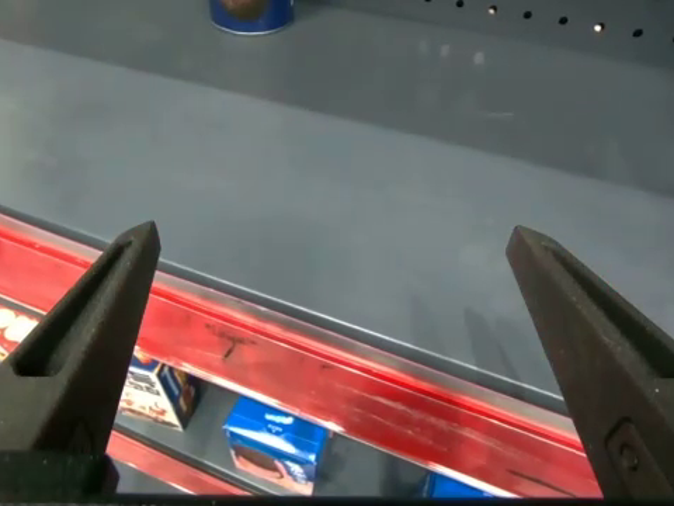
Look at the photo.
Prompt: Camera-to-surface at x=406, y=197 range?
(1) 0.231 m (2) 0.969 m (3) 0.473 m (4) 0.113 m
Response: (1) 0.231 m

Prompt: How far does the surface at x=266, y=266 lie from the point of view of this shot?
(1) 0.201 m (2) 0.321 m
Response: (1) 0.201 m

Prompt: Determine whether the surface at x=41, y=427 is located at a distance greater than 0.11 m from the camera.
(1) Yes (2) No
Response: (2) No

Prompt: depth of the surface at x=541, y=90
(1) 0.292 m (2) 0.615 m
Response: (1) 0.292 m

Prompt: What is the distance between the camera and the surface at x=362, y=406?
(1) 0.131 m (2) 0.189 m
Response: (2) 0.189 m

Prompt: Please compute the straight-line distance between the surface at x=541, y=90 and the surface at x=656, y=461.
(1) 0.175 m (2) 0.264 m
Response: (2) 0.264 m

